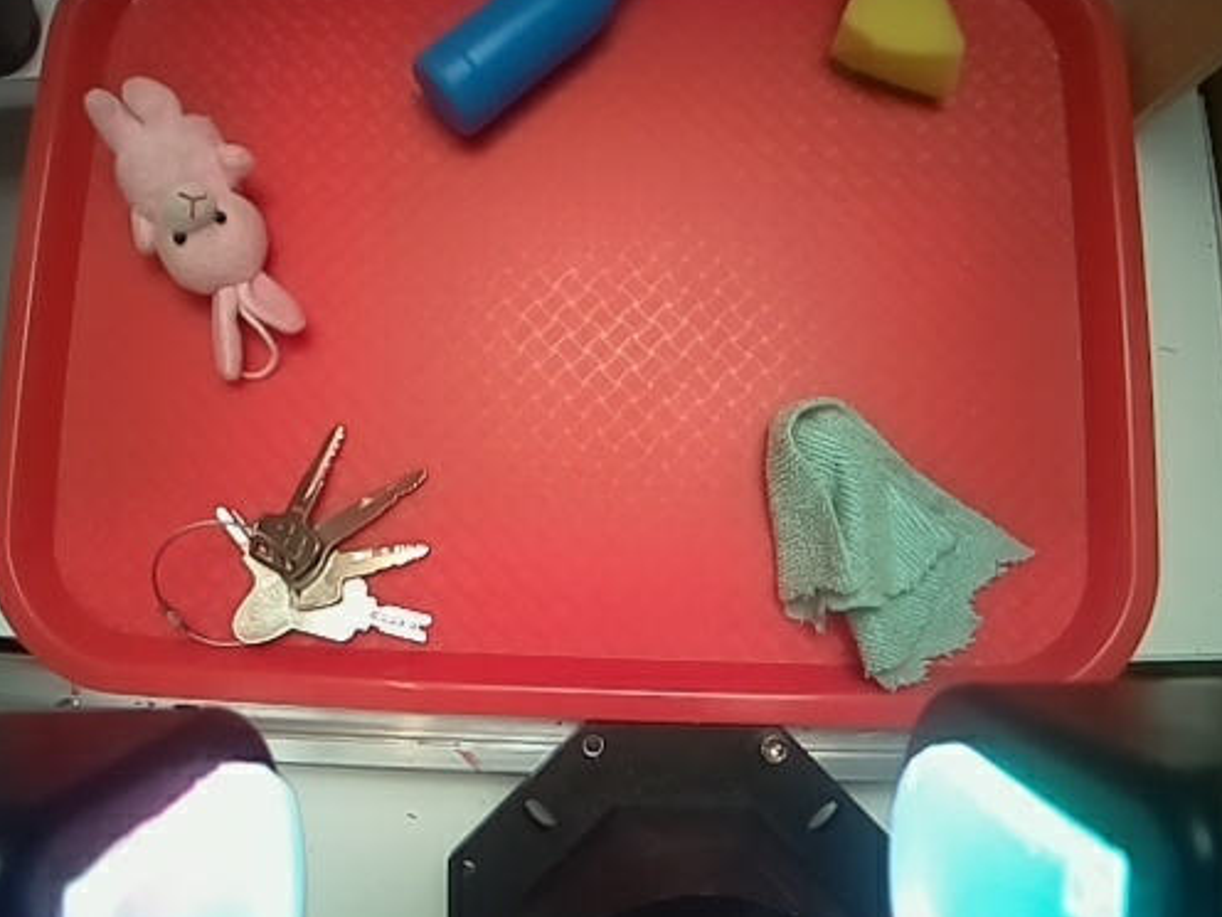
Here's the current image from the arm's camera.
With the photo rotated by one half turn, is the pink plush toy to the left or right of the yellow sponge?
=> right
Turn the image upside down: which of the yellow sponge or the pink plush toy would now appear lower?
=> the yellow sponge
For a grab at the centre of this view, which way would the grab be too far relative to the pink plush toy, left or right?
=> right
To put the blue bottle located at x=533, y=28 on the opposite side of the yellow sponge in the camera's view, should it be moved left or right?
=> right
